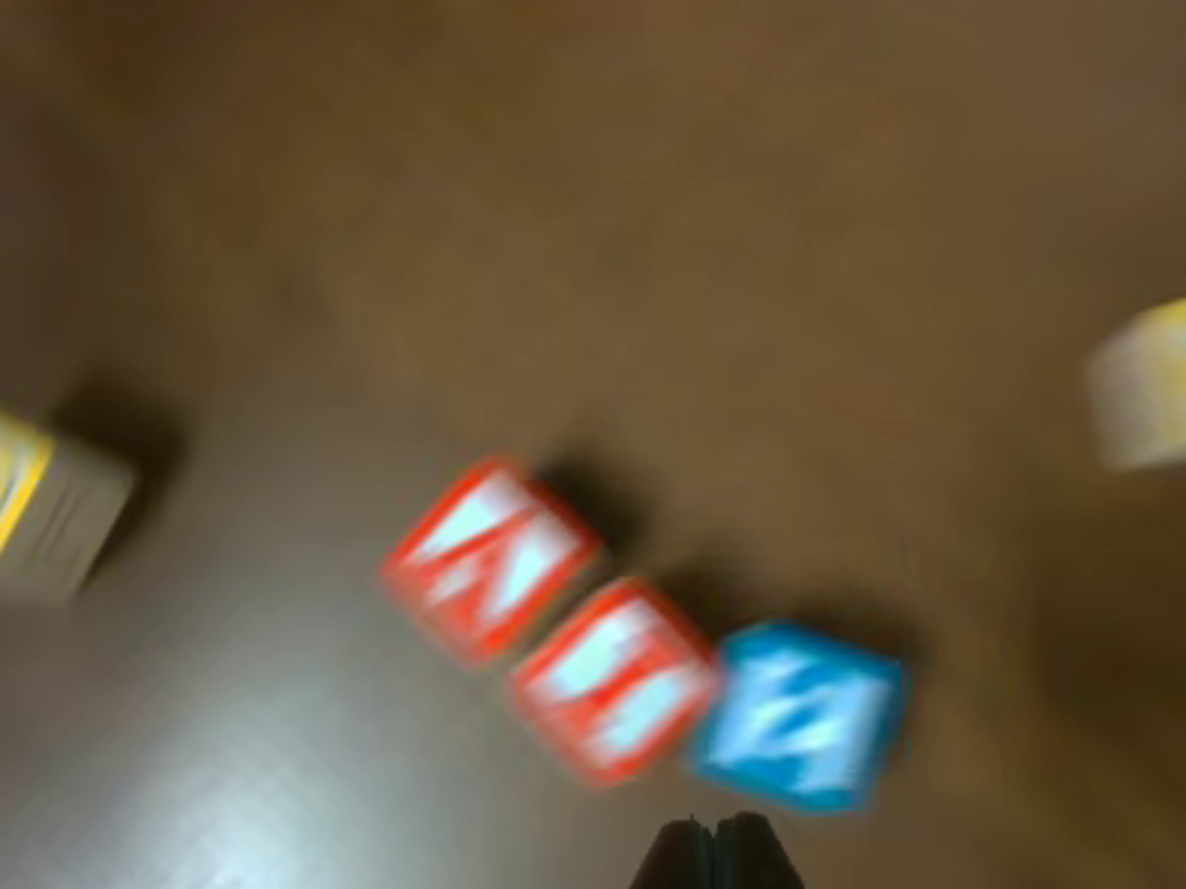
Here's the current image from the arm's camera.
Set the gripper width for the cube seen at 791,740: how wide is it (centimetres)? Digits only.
3.2
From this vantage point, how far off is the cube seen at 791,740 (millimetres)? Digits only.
183
